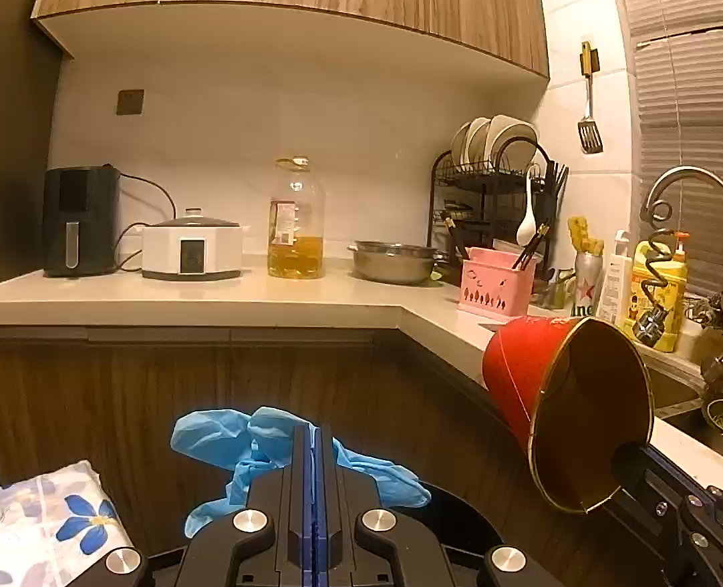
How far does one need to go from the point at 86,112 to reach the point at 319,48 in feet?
2.512

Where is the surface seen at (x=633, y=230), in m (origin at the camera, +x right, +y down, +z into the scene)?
(0.696, -0.179, 0.879)

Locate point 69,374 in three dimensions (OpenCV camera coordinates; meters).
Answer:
(-0.576, 0.148, 0.658)

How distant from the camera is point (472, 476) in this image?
1.906 feet

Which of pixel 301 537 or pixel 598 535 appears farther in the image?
pixel 598 535

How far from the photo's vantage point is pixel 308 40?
107.0 cm

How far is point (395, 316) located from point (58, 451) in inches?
31.06

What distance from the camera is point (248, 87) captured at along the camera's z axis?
1177 millimetres

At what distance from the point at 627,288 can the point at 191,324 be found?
0.929 meters

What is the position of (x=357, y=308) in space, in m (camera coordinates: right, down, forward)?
(-0.008, 0.028, 0.807)

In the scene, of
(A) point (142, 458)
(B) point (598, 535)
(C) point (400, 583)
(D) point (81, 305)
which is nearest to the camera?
(C) point (400, 583)

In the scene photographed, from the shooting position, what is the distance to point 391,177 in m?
1.377

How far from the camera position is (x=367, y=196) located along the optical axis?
1361mm

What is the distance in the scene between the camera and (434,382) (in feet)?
2.391

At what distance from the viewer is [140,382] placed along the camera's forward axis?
71.0 cm

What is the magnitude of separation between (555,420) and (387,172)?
1291 mm

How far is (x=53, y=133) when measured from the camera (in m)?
0.987

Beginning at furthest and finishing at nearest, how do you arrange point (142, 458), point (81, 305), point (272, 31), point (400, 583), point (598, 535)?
point (272, 31) > point (142, 458) > point (81, 305) > point (598, 535) > point (400, 583)

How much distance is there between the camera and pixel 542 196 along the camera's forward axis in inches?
43.72

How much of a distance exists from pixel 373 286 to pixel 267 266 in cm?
30.0

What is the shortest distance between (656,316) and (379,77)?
115.3 centimetres

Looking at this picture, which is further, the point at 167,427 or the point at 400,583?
the point at 167,427

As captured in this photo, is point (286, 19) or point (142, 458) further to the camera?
point (286, 19)
